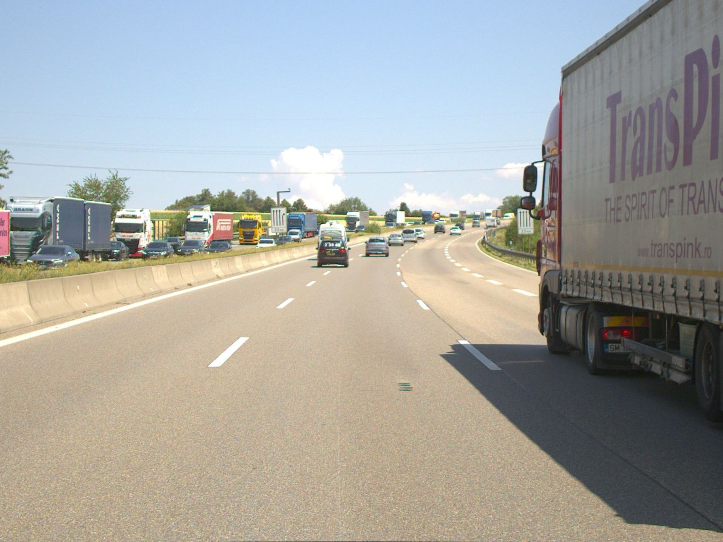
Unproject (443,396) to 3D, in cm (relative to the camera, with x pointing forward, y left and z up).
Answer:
(1598, -84, -128)

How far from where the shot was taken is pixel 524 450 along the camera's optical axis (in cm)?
1183

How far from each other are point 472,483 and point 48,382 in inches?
322

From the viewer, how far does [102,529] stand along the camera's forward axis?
8.40m

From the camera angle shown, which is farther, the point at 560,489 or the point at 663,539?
the point at 560,489

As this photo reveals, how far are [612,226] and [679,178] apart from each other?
144 inches

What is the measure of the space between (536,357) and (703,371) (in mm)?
8226

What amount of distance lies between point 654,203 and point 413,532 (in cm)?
848

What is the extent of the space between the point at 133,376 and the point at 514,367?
502 cm

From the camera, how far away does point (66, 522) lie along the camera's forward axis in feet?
28.0

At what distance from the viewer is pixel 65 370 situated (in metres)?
18.7

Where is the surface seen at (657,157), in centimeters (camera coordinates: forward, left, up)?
(1584, -302, 115)

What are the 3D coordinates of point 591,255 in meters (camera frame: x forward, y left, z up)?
(19.76, -2.93, 0.20)

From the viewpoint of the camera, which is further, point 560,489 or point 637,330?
point 637,330

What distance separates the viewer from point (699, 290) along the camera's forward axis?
13688mm

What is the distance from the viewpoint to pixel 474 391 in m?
16.6

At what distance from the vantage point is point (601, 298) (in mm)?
18901

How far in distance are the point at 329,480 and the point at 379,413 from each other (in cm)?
411

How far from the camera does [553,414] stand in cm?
1441

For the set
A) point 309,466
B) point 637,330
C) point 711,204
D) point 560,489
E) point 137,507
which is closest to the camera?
point 137,507

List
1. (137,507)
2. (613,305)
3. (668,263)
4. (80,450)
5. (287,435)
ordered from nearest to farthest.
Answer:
(137,507) < (80,450) < (287,435) < (668,263) < (613,305)

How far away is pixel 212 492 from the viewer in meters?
9.61

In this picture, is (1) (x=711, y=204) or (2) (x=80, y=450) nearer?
(2) (x=80, y=450)
